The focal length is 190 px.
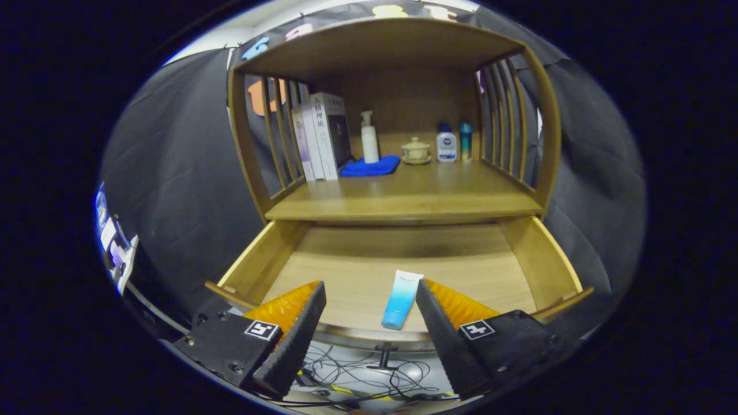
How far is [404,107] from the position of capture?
1.544ft

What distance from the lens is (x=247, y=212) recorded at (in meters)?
0.933

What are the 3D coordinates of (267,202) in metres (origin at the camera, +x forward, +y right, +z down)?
(0.345, -0.224, -0.019)

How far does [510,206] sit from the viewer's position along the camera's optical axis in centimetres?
25.0

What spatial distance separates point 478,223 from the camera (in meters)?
0.399

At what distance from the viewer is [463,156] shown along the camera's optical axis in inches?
19.83

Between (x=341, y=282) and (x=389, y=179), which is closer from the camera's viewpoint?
(x=341, y=282)

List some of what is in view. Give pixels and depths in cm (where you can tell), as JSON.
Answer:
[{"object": "blue-and-white tube", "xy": [402, 300]}, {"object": "wooden drawer", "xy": [542, 260]}, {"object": "countertop", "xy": [403, 199], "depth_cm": 32.4}]

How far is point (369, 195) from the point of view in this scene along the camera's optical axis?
35.7cm

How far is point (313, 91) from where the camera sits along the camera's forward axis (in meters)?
0.461

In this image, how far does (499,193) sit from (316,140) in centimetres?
43.5

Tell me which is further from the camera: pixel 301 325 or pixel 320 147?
pixel 320 147

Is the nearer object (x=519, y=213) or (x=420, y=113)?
(x=519, y=213)

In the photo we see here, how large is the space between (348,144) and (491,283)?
55.4 cm

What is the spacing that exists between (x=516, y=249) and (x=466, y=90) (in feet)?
1.725

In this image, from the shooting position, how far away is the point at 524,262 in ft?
0.801

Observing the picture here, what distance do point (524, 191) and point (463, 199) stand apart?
0.493 ft

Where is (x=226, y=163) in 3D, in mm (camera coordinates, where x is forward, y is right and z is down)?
(774, -843, -301)
